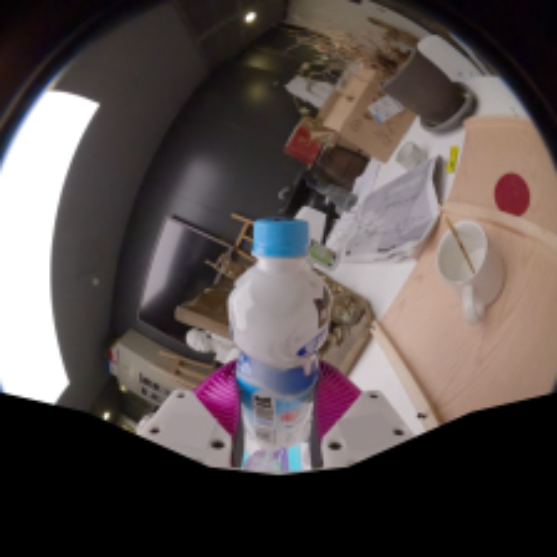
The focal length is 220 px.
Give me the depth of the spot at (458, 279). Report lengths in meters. About 0.22 m
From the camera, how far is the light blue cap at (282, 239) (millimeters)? About 97 mm
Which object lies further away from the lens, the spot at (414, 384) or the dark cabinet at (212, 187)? The dark cabinet at (212, 187)
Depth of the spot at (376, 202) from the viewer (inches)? About 24 in
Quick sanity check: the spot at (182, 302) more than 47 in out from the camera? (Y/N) Y
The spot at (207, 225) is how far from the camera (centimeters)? About 233 cm
